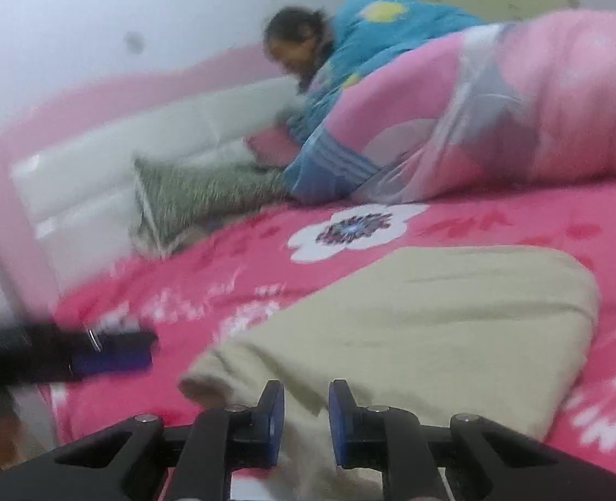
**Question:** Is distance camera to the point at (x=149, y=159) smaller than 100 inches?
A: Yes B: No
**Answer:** A

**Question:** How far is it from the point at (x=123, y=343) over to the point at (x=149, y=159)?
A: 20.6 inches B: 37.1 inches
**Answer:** B

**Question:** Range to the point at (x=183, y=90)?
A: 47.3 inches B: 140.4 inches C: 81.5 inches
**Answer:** A

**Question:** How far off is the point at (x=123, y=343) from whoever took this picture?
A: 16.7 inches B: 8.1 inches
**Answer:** B

